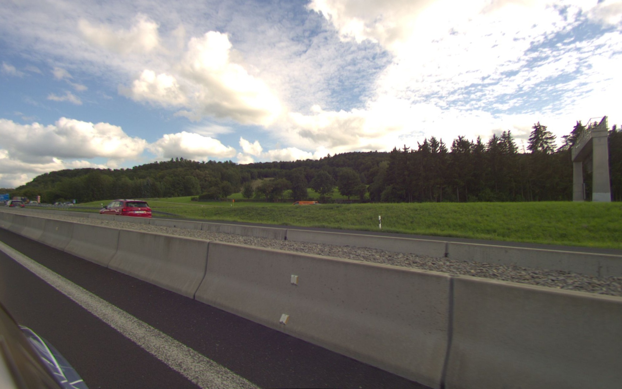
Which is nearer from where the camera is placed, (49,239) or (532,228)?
(49,239)

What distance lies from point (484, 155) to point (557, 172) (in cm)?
1620

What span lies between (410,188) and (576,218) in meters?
57.7

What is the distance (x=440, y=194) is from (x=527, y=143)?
23.2 metres

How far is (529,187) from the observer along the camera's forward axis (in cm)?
7293

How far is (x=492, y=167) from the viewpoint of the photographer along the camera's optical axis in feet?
245

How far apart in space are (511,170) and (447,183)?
46.5ft

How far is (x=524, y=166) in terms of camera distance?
3056 inches

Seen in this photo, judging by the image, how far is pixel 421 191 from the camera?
7361 cm

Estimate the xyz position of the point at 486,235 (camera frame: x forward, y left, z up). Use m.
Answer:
(16.30, -9.08, -2.06)

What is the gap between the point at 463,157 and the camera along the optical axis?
241 ft

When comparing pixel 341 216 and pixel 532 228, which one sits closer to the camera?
pixel 532 228

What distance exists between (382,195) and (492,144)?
27.3 meters

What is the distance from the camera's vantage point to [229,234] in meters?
8.51

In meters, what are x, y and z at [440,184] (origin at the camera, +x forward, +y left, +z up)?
(76.14, -31.56, 1.92)

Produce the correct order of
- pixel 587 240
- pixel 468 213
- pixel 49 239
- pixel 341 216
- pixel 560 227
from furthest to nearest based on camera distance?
pixel 341 216 → pixel 468 213 → pixel 560 227 → pixel 587 240 → pixel 49 239

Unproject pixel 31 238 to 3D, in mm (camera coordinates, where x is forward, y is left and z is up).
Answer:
(11999, 10196, -1627)

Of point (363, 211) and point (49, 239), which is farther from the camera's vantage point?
point (363, 211)

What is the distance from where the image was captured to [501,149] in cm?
7500

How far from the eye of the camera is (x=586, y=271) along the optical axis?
392cm

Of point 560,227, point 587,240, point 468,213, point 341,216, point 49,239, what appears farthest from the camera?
point 341,216

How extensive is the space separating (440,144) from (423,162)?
22.9 feet

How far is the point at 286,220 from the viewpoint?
99.3 feet
